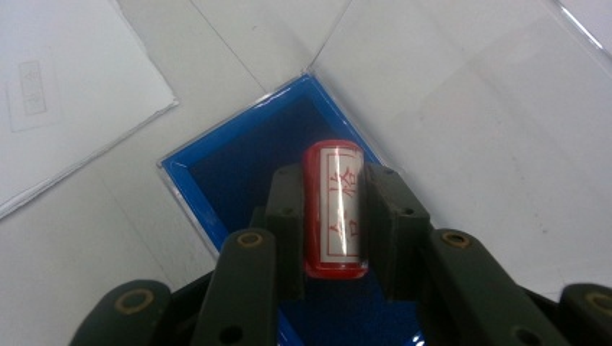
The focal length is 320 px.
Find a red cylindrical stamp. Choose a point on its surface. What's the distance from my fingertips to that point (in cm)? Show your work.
Where the fingertips would meet: pixel (330, 190), depth ≈ 11.2 cm
Red cylindrical stamp: pixel (334, 237), depth ≈ 8.8 cm
Forward = object depth − fingertip depth = 8.8 − 11.2 = -2.4 cm
Right of the fingertips ≈ -0.1 cm
Down from the fingertips ≈ 1.2 cm
Straight-line distance = √(forward² + right² + down²) = √((-2.4)² + (-0.1)² + 1.2²) = 2.7 cm
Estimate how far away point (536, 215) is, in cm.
16.5
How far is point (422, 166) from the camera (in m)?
0.166
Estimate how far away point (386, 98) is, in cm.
17.3
